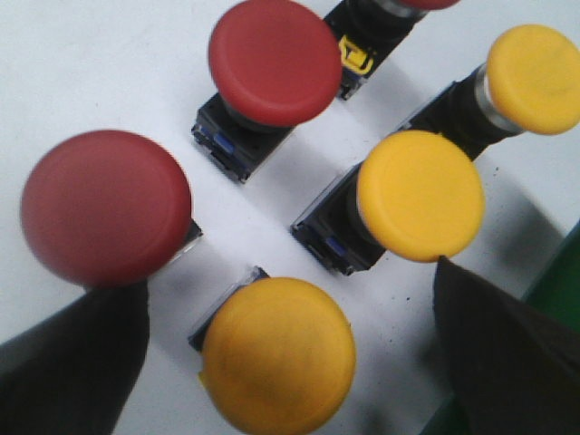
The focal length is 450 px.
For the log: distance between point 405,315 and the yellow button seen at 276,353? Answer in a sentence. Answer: The straight-line distance between point 405,315 and the yellow button seen at 276,353 is 10.6 centimeters.
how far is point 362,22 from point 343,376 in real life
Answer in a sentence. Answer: In the real scene, point 343,376 and point 362,22 are separated by 12.4 centimeters, point to point.
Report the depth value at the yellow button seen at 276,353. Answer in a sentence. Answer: In this image, the depth of the yellow button seen at 276,353 is roughly 10.9 centimeters.
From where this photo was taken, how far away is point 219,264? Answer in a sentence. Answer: Seen from the camera, point 219,264 lies at a depth of 18.4 centimeters.
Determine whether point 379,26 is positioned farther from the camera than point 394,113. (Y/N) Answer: N.
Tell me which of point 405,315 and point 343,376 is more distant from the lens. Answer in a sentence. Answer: Of point 405,315 and point 343,376, the one with the larger depth is point 405,315.
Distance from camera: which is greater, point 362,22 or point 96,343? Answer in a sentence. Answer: As for point 362,22 and point 96,343, the farther away is point 362,22.
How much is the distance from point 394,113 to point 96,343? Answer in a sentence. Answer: Point 96,343 lies at a distance from point 394,113 of about 17.0 centimeters.
